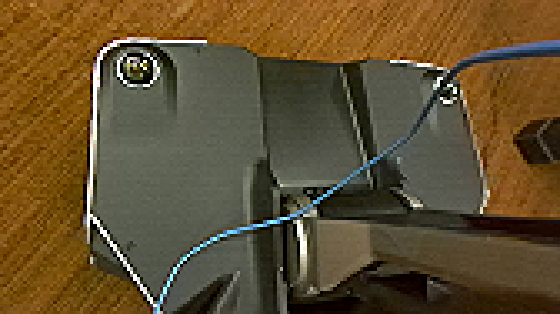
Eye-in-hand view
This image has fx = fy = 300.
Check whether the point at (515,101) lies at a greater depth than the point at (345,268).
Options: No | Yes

Yes

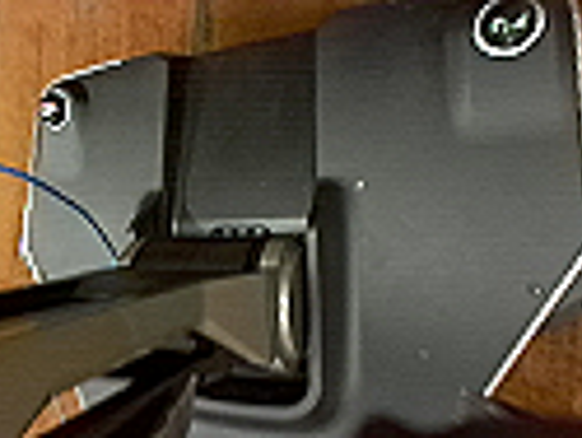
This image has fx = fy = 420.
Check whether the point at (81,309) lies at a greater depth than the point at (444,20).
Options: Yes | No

No

